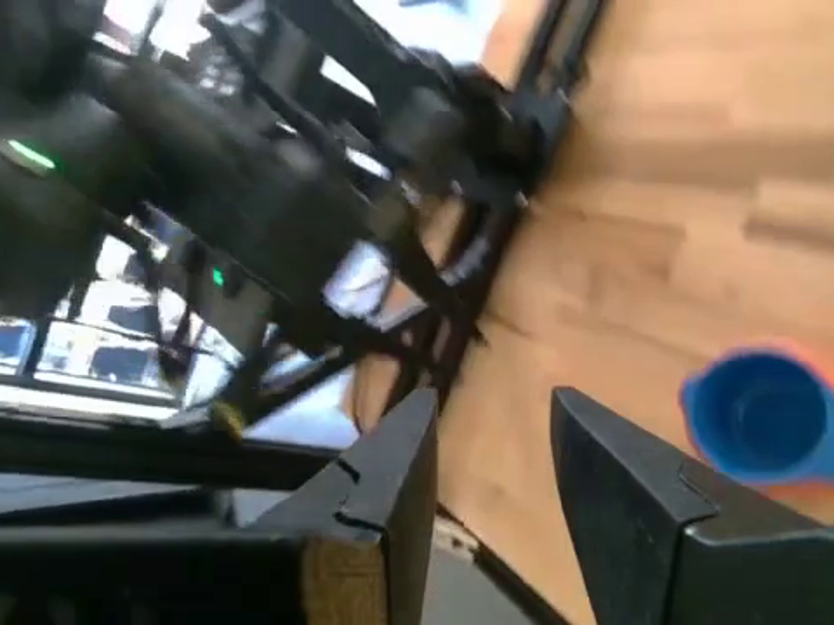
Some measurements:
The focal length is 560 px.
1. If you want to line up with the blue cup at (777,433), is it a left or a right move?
Relative to the end effector, the blue cup at (777,433) falls on the right.
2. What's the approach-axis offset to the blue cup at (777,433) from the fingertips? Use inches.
To be level with the blue cup at (777,433), the gripper must still advance 7.7 inches.
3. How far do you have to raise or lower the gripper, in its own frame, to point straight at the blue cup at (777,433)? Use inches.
The gripper's vertical error to the blue cup at (777,433), expressed in its own frame, is 5.2 inches down.
